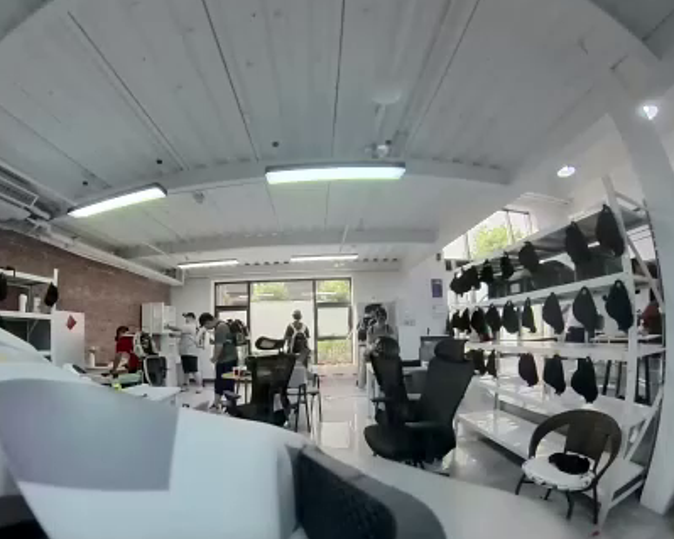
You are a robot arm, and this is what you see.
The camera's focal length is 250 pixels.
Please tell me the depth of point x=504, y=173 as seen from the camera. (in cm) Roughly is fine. 265
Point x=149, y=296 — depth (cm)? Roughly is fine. 460
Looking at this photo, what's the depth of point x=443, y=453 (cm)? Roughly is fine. 133
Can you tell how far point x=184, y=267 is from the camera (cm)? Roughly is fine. 432
